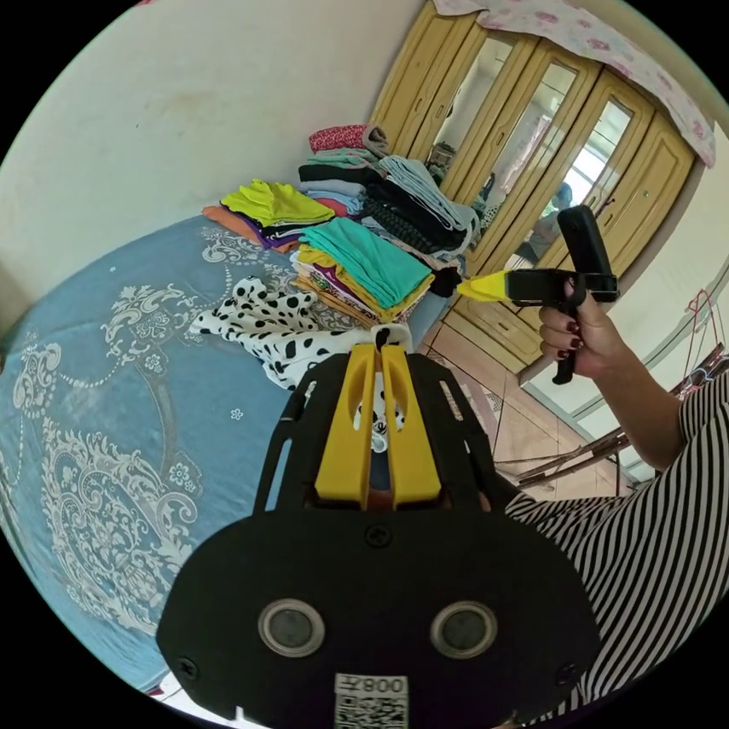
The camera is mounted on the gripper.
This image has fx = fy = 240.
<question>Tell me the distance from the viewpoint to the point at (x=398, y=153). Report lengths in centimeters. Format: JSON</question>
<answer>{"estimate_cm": 112.8}</answer>
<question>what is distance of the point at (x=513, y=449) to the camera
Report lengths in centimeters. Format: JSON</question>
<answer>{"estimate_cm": 134.3}</answer>
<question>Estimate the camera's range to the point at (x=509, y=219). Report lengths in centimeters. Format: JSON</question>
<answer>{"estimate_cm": 112.9}</answer>
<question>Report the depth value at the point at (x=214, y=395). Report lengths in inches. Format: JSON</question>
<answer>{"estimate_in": 17.1}</answer>
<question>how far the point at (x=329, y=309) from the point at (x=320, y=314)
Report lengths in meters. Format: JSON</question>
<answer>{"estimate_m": 0.035}</answer>
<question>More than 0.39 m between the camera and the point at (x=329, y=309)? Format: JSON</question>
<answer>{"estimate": true}</answer>
